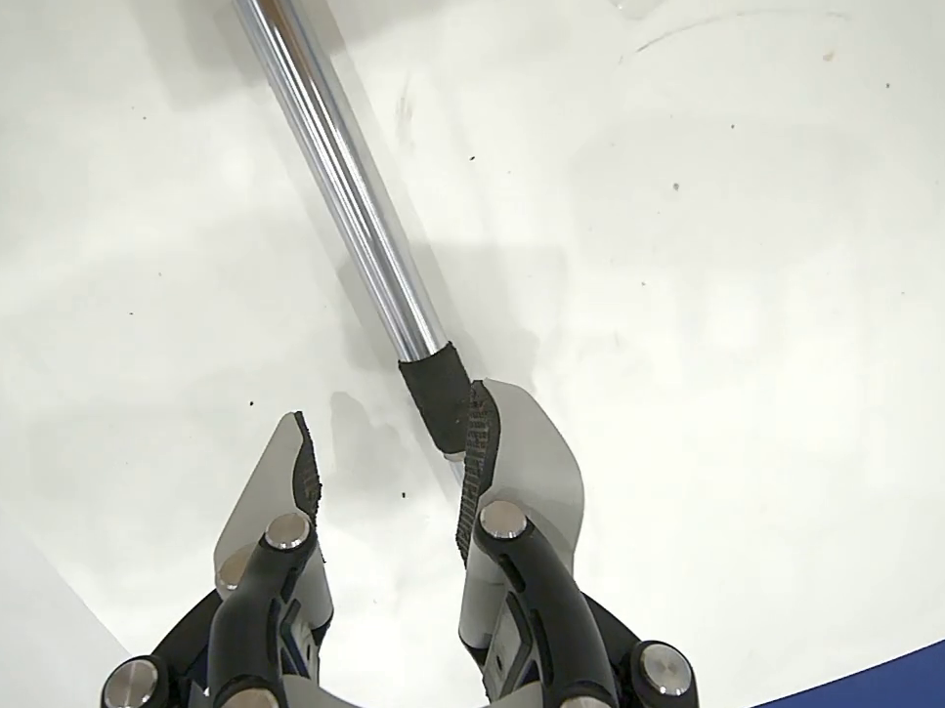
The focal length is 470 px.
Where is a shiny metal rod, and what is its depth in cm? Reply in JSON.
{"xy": [300, 71], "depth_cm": 12.0}
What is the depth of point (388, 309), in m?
0.141
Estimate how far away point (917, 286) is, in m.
0.146
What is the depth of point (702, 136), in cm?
12.9
